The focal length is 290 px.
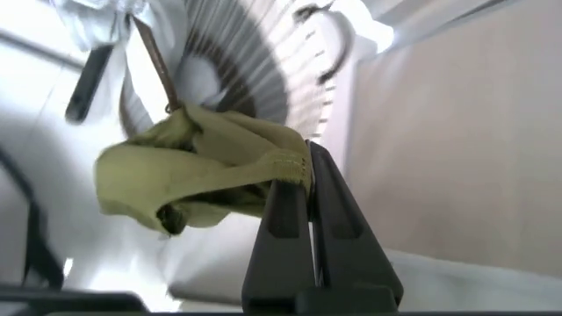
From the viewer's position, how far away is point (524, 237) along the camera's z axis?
0.652 meters

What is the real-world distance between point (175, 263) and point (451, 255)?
76.1cm

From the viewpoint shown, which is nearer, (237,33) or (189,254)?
(237,33)

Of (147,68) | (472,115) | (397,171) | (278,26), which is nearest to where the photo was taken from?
(147,68)

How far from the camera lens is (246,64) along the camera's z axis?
0.735 meters

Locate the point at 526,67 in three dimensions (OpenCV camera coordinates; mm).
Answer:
(668, -247, 754)

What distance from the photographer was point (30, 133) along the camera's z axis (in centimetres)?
65.9

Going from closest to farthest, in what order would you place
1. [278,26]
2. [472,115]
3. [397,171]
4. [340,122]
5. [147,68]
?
[147,68] < [278,26] < [472,115] < [397,171] < [340,122]

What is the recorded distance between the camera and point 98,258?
0.706 m

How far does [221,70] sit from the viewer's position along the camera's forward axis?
31.57 inches

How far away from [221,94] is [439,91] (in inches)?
27.74

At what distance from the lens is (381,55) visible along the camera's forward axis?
1.173 metres

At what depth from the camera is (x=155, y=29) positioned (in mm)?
331

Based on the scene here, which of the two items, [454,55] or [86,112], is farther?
[454,55]

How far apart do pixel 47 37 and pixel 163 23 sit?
0.573m

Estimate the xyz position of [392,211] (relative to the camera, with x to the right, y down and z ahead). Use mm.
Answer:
(376, 177, 933)

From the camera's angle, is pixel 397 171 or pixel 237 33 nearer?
pixel 237 33

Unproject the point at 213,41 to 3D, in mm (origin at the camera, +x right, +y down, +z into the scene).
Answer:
(-174, -312, 755)

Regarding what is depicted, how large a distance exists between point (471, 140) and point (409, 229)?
31.6cm

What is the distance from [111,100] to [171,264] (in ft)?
1.568

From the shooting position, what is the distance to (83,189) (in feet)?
2.307

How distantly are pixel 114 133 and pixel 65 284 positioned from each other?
0.383m

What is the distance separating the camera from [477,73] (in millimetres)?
852
